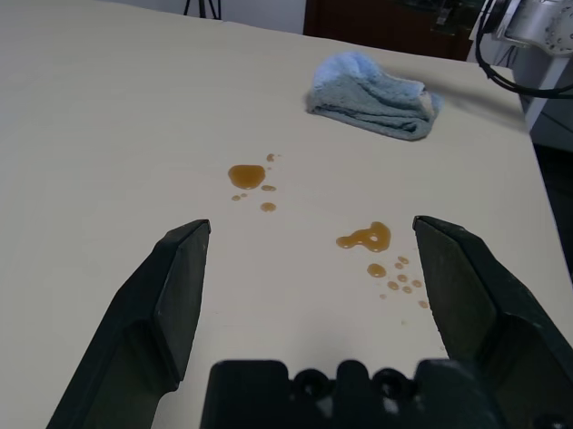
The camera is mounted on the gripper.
Q1. How much distance separates the camera from the surface at (523, 307)?
A1. ~7.4cm

Q2. When you look at this picture and think about how far things are from the camera, which would you say is nearer, the surface at (86, 373) or the surface at (462, 342)?
A2. the surface at (86, 373)

Q3. The surface at (523, 307) and the surface at (86, 373): distance?
A3. ~8.8cm

Q4. How much distance separates the camera from the surface at (129, 351)?
A4. ~7.4cm

Q5. Depth reading at the surface at (483, 309)?
A5. ~7.9cm

